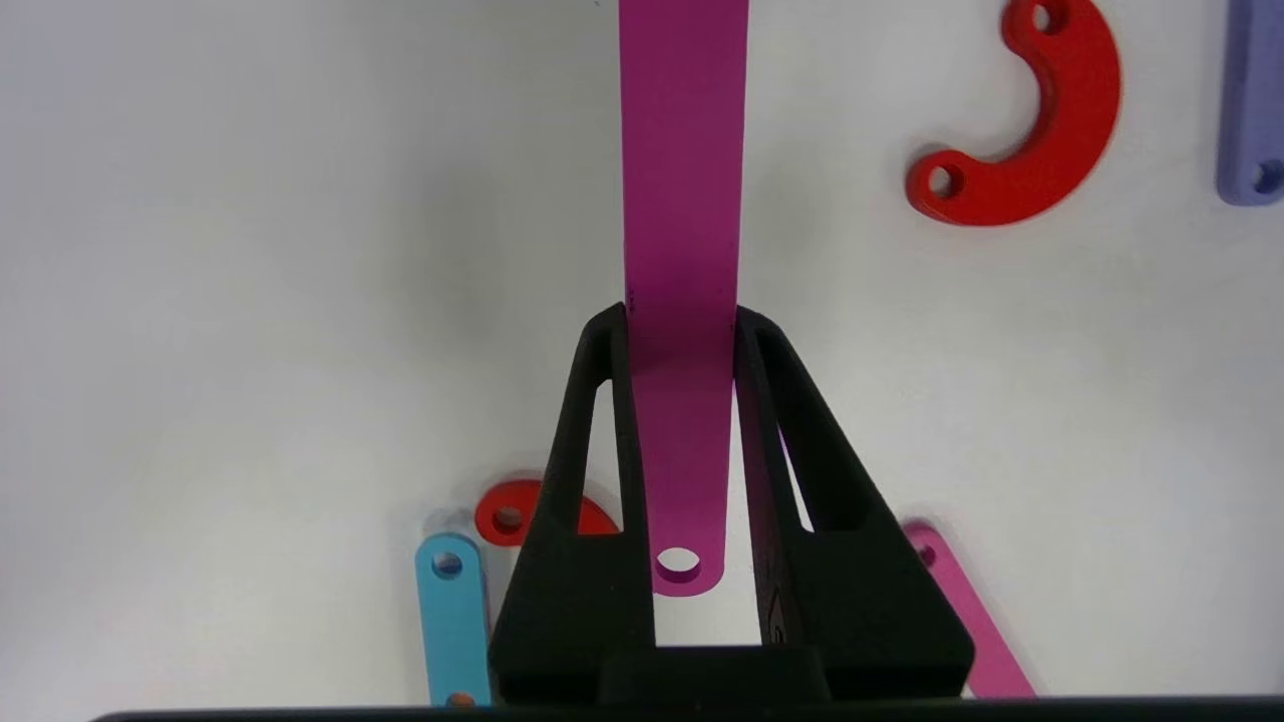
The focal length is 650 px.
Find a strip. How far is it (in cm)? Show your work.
Position in the image: (682, 150)
Edges: (625, 298), (736, 298)
Size in pixels = 736 - 625 = 111 px
Physical size: about 2.1 cm
Distance = focal length * physical size / size in pixels = 650 * 2.1 / 111 = 12.3 cm
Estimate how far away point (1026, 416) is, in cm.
20.5
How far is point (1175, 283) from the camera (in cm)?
19.7
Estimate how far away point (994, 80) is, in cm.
18.5
